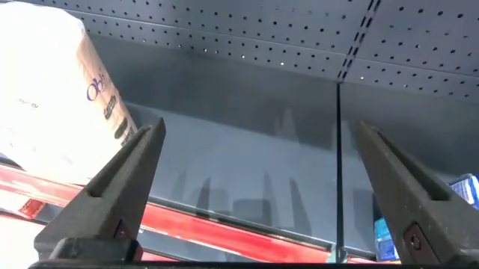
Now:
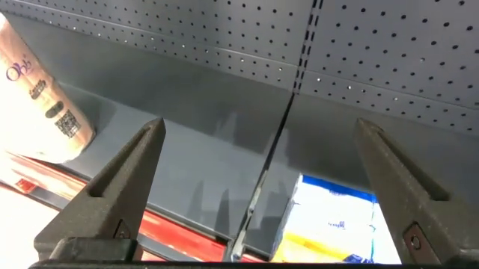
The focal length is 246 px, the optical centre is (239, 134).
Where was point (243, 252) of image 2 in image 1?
[347, 254]
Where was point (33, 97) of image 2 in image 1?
[106, 117]
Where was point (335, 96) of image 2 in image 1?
[382, 82]
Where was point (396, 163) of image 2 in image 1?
on the gripper
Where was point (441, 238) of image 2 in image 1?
on the gripper
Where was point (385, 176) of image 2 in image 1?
on the gripper
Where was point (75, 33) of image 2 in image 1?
hidden
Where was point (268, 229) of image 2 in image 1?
[363, 227]
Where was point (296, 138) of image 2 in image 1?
[360, 130]
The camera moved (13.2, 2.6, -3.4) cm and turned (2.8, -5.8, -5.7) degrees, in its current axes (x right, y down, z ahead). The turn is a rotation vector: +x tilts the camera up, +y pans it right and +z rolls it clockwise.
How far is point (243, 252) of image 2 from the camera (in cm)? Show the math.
In image 1: (347, 254)
Lens distortion: small
Without the rotation = (347, 254) rotated by (-2.8, 5.8, 5.7) degrees = (367, 288)
Parallax in x = 367 − 243 = 124 px
Pixels from centre = 367 − 239 = 128 px
Depth = (focal length × move right − pixels from centre × move ahead) ÷ parallax = (246 × 13.2 − 128 × (-3.4)) ÷ 124 = (3247.2 − (-435.2)) ÷ 124 = 3682.4 ÷ 124 = 29.7 cm
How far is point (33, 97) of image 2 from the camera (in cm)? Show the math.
In image 1: (106, 117)
Lens distortion: small
Without the rotation = (106, 117) rotated by (-2.8, 5.8, 5.7) degrees = (139, 118)
Parallax in x = 139 − 33 = 106 px
Pixels from centre = 139 − 239 = -100 px
Depth = (focal length × move right − pixels from centre × move ahead) ÷ parallax = (246 × 13.2 − (-100) × (-3.4)) ÷ 106 = (3247.2 − 340) ÷ 106 = 2907.2 ÷ 106 = 27.4 cm
